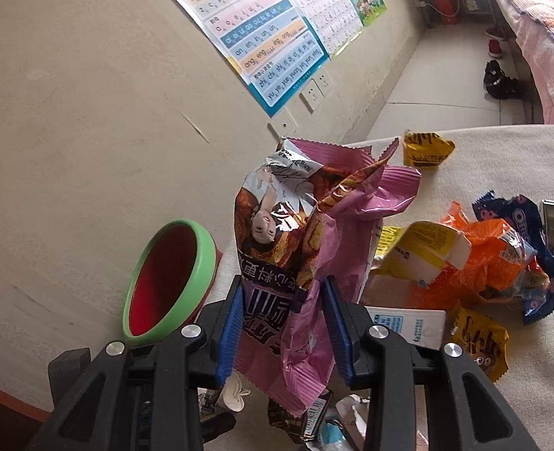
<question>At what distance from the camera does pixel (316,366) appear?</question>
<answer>12 centimeters</answer>
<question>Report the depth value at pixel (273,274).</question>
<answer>11 centimeters</answer>
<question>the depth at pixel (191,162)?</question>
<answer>60 centimeters</answer>
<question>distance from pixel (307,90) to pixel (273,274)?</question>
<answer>83 centimeters</answer>
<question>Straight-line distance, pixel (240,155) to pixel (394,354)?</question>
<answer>68 centimeters</answer>
